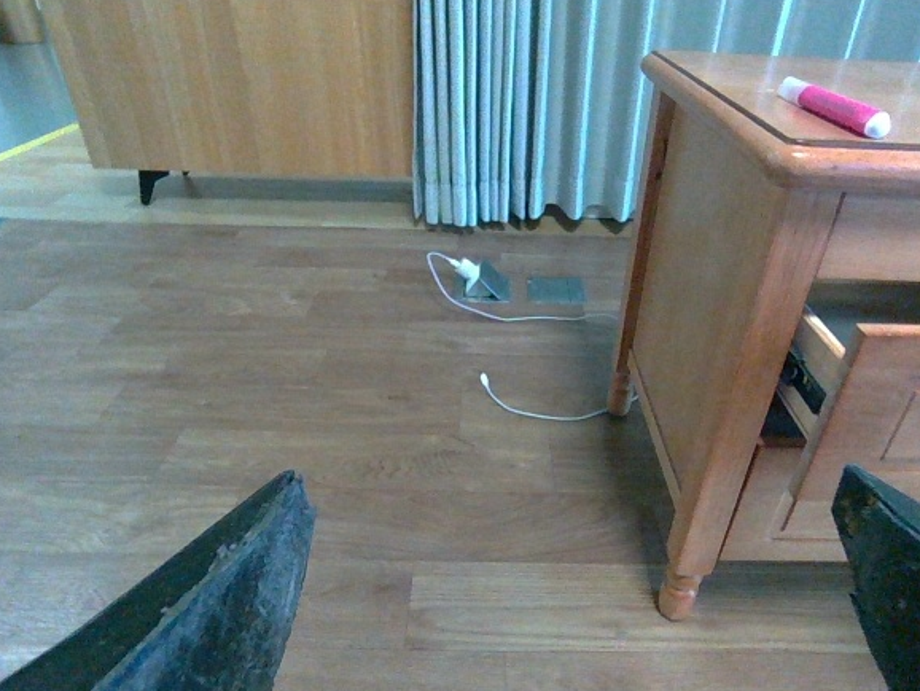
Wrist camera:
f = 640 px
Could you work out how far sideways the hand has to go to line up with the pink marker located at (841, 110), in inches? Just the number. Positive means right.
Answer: 8.5
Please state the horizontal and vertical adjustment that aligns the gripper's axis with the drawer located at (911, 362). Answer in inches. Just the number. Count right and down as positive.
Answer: [10.0, 5.0]
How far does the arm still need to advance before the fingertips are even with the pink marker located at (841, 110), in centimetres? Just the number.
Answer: 36.9
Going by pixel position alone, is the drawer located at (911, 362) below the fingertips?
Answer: no
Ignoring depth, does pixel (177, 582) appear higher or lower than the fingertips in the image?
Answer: lower
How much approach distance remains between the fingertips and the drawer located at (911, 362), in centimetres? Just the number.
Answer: 27.4
